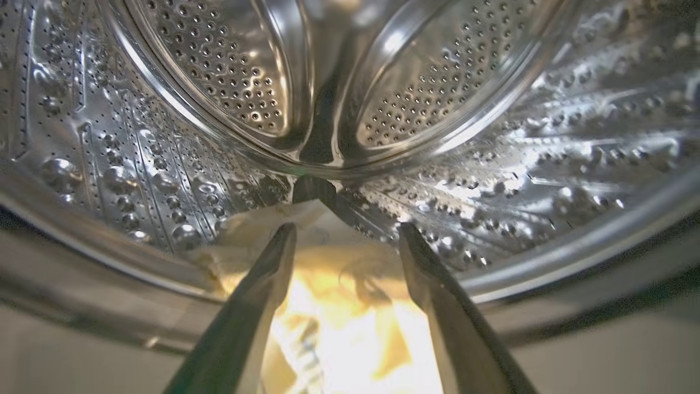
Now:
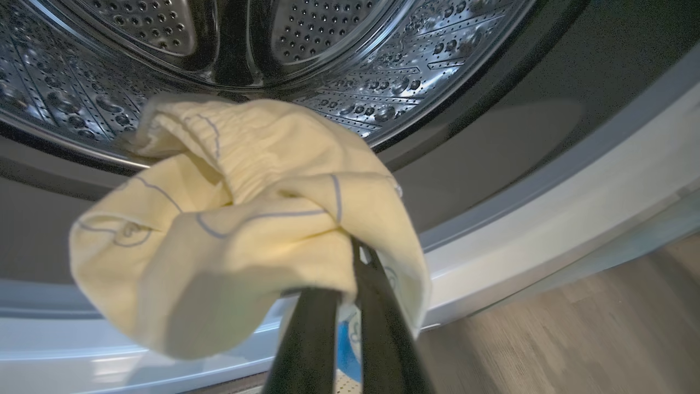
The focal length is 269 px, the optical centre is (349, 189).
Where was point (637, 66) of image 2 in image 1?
out of view
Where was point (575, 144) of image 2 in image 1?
out of view
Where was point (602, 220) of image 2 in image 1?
out of view
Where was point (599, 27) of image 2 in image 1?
out of view
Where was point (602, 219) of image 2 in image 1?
out of view
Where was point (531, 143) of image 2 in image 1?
out of view
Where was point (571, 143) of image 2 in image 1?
out of view
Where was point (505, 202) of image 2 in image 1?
out of view
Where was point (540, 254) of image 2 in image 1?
out of view
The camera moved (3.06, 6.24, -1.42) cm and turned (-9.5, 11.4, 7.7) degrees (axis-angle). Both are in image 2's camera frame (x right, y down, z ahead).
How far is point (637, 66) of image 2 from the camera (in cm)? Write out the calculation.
Same point in image 1: out of view, so can't triangulate
Depth by eye: about 9.3 cm
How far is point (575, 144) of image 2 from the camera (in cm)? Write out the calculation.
Same point in image 1: out of view, so can't triangulate
Depth by eye: about 11.2 cm
